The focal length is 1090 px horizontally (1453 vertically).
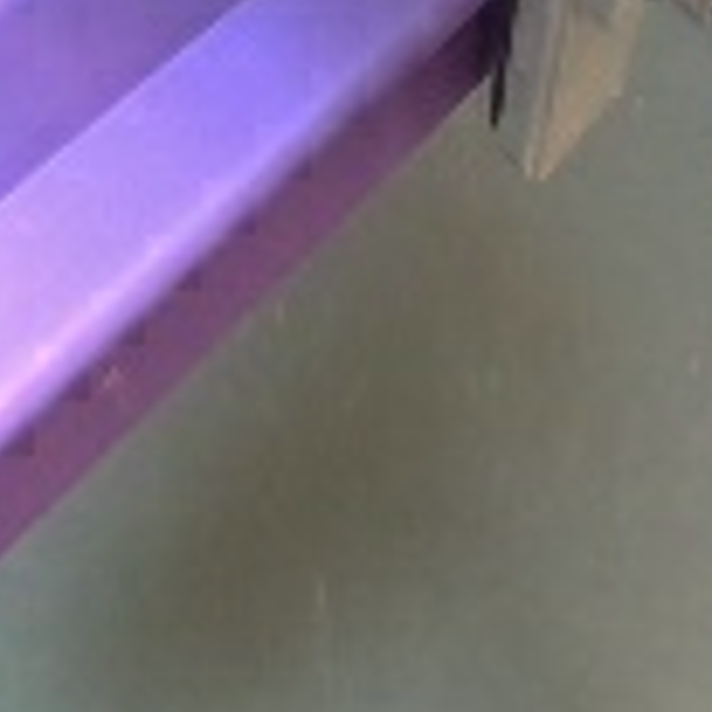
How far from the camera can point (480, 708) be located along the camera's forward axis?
226mm

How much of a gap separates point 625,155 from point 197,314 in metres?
0.180

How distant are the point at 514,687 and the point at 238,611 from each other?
58 mm

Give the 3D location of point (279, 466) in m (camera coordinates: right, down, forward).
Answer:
(-0.017, 0.018, 0.245)

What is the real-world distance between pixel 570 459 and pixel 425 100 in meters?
0.122

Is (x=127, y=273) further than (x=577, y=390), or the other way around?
(x=577, y=390)

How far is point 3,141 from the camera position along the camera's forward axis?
114 mm

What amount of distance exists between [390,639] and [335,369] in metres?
0.049

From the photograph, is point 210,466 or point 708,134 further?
point 708,134

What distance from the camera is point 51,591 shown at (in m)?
0.235

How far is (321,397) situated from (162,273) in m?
0.139

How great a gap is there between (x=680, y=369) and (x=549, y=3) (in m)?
0.148

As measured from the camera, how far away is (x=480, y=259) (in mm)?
266

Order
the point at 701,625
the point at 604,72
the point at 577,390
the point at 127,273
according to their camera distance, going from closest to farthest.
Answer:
1. the point at 127,273
2. the point at 604,72
3. the point at 701,625
4. the point at 577,390

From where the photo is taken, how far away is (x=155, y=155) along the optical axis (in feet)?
0.390

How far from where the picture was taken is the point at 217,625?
232 millimetres

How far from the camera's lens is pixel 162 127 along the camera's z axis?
12.0 cm

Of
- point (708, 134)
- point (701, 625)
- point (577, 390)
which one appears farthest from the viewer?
point (708, 134)

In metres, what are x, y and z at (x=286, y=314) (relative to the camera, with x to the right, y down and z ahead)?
(-0.017, -0.008, 0.262)

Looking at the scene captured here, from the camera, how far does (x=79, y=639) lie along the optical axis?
0.759ft

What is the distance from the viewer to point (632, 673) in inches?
9.02

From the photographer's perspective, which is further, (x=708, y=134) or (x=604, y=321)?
(x=708, y=134)

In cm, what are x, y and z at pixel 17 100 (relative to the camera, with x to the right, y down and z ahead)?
(-3.6, -2.1, 11.4)
